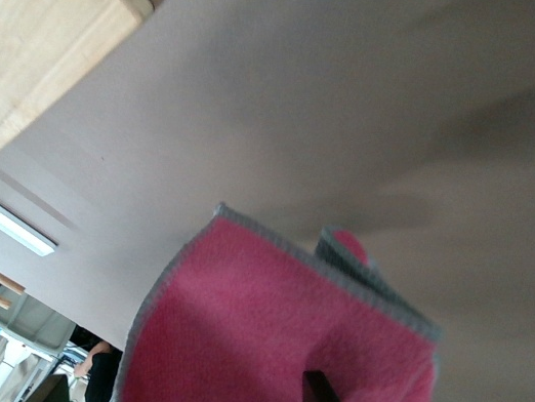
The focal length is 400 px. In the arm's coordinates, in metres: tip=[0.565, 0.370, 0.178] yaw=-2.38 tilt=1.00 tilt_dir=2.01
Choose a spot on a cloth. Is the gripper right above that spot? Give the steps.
Cloth: pixel (246, 311)
Where the gripper would land: (187, 377)
Error right in the image ≈ 0.011 m
Error up in the image ≈ 0.007 m
Image right, in the arm's axes = (cos(yaw), sin(yaw)) = (cos(-2.38), sin(-2.38)) = (-0.724, -0.690)
Image up, in the arm's axes = (-sin(yaw), cos(yaw)) = (0.690, -0.724)
Move = error right * image right + error up * image up = 0.011 * (-0.724, -0.690) + 0.007 * (0.690, -0.724) = (-0.003, -0.013) m
Target = tip + move = (0.565, 0.370) + (-0.003, -0.013) = (0.562, 0.357) m
Distance to move = sqrt((-0.003)^2 + (-0.013)^2) = 0.013 m
Lined up (within 0.02 m)? 0.013 < 0.02, so yes
